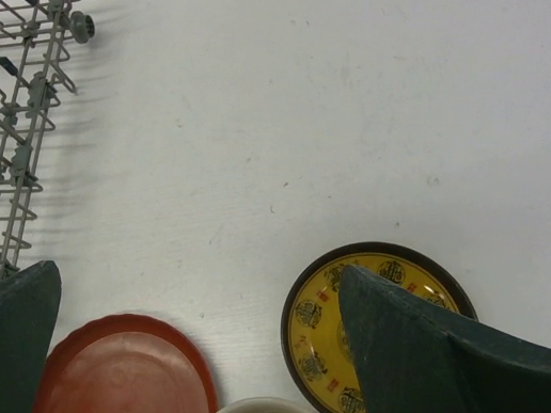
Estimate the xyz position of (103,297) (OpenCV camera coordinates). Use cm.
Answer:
(-16.3, 8.6, 41.8)

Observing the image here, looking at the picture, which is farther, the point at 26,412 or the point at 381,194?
the point at 381,194

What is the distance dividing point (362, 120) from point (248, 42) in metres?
0.157

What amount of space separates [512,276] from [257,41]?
33.7 centimetres

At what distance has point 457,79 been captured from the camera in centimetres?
47.7

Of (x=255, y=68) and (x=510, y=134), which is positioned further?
(x=255, y=68)

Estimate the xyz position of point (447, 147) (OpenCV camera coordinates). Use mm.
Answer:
(155, -53, 450)

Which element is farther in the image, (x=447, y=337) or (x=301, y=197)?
(x=301, y=197)

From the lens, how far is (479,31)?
19.51 inches

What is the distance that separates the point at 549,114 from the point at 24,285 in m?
0.474

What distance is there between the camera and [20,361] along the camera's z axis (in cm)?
10.7

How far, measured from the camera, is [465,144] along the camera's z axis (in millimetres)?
450

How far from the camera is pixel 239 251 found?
42.6cm

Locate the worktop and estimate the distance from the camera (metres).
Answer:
(357,98), 0.477 metres

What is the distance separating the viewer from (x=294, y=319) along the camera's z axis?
39.1 centimetres

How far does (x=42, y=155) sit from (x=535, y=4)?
532mm

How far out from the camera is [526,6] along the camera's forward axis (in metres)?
0.501

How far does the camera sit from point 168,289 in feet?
1.368
